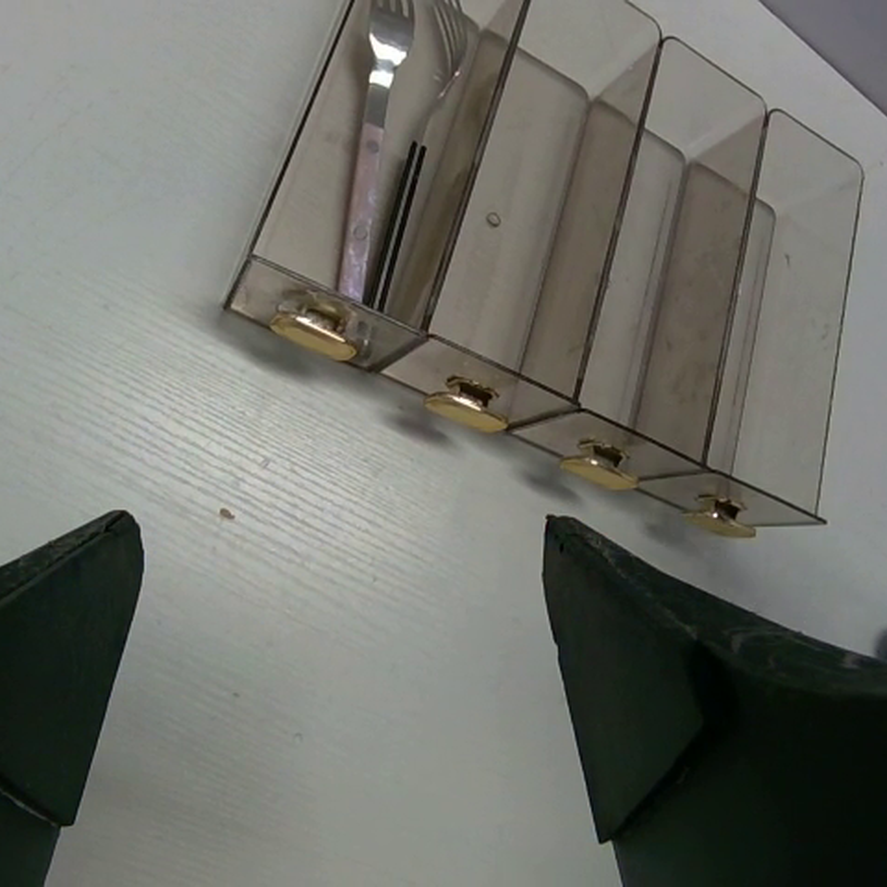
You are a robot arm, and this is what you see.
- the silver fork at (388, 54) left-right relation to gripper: right
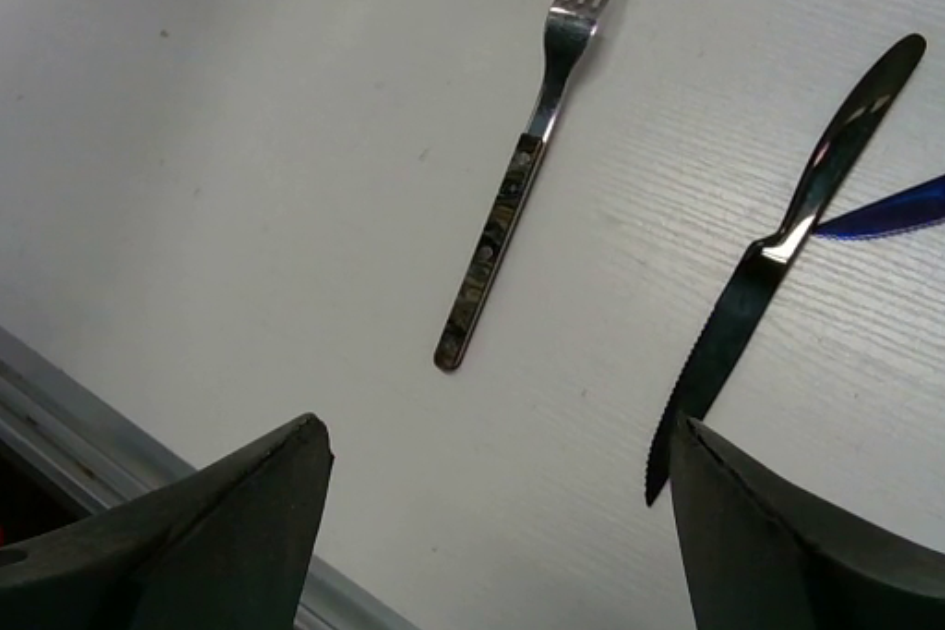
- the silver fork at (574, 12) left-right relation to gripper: right
